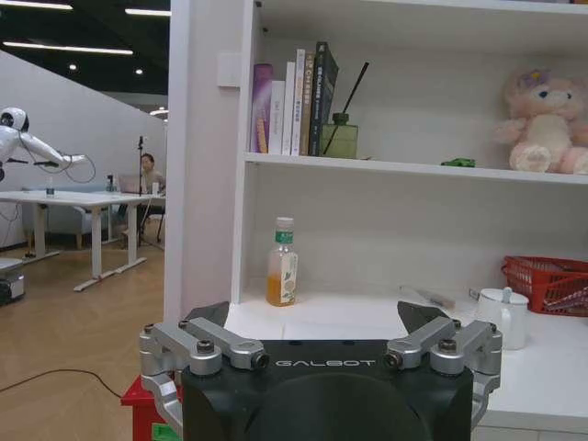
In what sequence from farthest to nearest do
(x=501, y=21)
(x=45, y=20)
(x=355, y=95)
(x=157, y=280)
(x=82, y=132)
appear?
(x=45, y=20) → (x=82, y=132) → (x=157, y=280) → (x=355, y=95) → (x=501, y=21)

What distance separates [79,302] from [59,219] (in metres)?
1.922

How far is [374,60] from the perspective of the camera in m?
0.981

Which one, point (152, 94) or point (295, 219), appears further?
point (152, 94)

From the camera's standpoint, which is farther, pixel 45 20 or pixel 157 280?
pixel 45 20

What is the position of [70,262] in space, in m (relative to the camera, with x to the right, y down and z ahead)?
(-2.236, 0.366, 3.585)

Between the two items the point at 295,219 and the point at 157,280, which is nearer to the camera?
the point at 295,219

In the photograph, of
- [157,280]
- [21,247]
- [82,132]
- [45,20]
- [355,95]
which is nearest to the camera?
[355,95]

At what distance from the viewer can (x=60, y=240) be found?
4289 mm

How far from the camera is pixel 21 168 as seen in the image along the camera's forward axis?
3.583 meters

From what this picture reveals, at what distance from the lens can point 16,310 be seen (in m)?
2.436

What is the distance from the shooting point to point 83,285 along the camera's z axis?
115.47 inches

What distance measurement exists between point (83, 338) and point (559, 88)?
8.187ft

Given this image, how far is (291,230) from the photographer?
83.1 cm

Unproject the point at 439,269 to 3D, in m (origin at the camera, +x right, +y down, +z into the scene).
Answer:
(0.423, 0.129, 1.058)

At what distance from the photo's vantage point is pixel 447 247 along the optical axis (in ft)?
3.439

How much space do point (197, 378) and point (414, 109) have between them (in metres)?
1.024

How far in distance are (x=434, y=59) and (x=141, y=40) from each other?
17.754 feet

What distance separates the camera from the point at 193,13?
0.975 metres

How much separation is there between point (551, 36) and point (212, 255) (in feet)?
3.375

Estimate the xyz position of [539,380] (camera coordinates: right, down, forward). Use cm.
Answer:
(39.9, 25.4, 58.6)

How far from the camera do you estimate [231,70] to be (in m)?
0.990

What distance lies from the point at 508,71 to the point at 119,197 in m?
3.381
